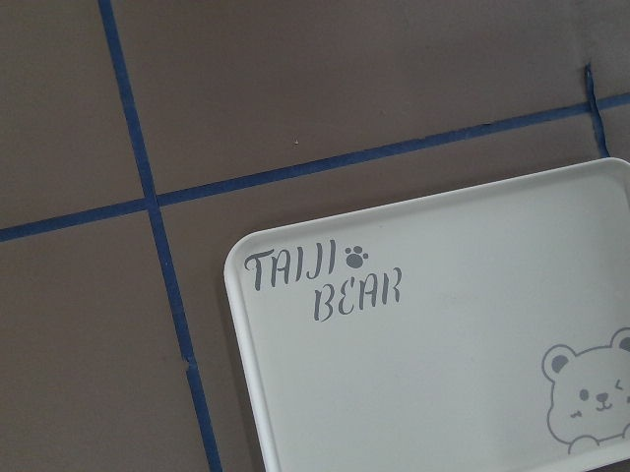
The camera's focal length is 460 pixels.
<question>Depth reading at pixel (x=494, y=290)?</question>
<answer>About 405 mm from the camera.</answer>
<question>the depth at pixel (x=498, y=432)?</question>
<answer>It's 403 mm away.</answer>
<question>Looking at this photo, what's the depth of pixel (x=464, y=244)?</question>
<answer>The camera is 403 mm from pixel (x=464, y=244).</answer>
